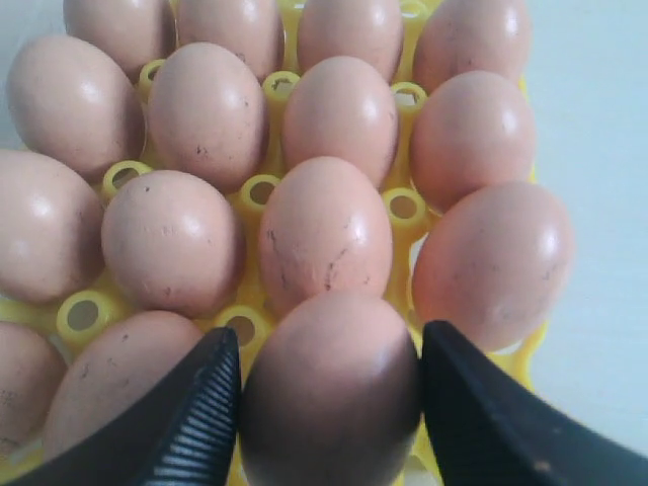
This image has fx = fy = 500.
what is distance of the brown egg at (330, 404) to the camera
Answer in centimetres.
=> 9.7 centimetres
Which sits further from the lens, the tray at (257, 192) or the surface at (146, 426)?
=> the tray at (257, 192)
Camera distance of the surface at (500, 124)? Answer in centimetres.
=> 15.7 centimetres
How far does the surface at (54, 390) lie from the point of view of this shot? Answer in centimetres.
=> 14.9 centimetres
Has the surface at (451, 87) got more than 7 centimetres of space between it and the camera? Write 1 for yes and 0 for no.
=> 1
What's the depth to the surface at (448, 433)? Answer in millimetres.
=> 99 millimetres
